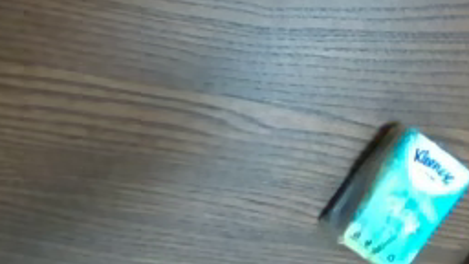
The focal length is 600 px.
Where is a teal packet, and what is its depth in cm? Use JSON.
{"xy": [407, 184], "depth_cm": 32.4}
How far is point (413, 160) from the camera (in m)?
0.323
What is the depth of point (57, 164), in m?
0.320
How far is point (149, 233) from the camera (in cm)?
33.5
